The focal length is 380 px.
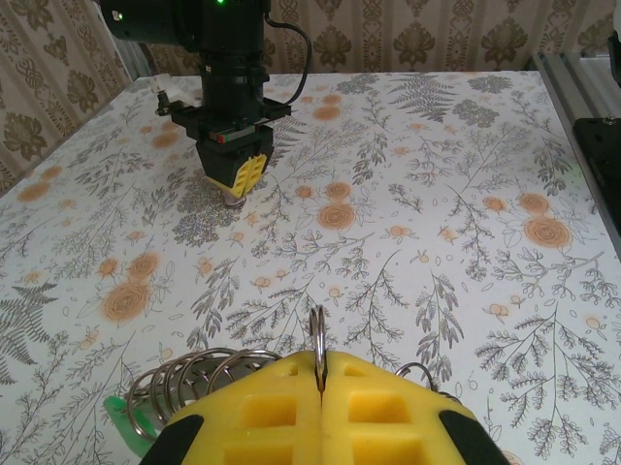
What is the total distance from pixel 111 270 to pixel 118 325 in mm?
72

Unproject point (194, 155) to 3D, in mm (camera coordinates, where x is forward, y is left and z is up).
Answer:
(511, 162, 105)

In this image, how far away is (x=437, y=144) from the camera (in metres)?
0.467

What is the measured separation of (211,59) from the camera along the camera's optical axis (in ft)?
1.057

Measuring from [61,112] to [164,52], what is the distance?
0.238m

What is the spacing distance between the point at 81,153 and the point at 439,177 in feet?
1.642

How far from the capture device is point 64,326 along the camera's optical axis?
339 millimetres

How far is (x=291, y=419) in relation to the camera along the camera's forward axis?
0.072 metres

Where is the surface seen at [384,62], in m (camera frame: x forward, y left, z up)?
(0.666, -0.126, 0.303)

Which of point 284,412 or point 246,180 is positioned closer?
point 284,412

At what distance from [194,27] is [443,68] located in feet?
1.576

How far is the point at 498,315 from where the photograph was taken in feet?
0.985

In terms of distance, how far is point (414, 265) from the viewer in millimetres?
343

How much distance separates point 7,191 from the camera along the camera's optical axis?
0.529 meters

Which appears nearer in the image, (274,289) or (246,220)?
(274,289)

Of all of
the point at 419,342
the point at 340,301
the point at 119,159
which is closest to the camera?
the point at 419,342

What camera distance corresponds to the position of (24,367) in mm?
314
